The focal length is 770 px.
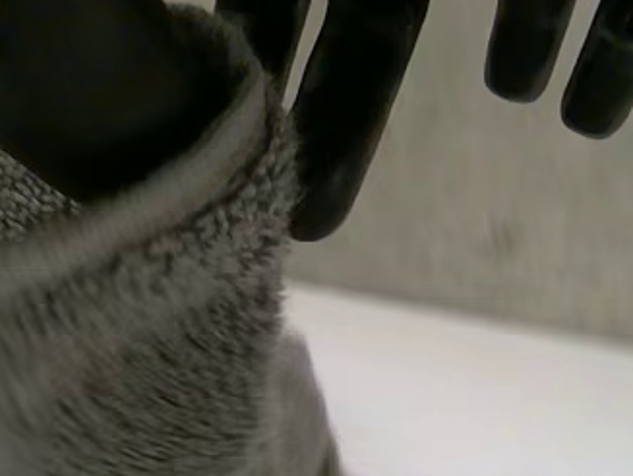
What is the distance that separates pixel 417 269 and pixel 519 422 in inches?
9.11

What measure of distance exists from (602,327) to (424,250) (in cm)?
16.0

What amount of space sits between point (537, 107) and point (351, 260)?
0.20m

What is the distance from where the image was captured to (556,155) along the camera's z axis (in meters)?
0.62

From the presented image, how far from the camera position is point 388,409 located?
460 mm

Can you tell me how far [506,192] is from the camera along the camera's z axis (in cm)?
64.0

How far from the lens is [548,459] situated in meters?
0.42

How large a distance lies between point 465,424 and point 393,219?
259mm

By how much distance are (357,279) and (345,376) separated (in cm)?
20.3

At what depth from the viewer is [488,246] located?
2.135 feet

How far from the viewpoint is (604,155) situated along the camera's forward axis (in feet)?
2.00

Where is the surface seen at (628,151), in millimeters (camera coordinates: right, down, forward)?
(241, -66, 605)

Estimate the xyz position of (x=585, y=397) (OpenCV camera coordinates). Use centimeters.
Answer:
(17.9, 10.7, 50.7)

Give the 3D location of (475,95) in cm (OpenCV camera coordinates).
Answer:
(12.9, -11.5, 63.9)

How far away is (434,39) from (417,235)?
0.535 feet

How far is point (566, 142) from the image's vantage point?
2.027ft

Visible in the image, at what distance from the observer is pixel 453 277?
665 mm

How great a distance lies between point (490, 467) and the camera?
16.16 inches
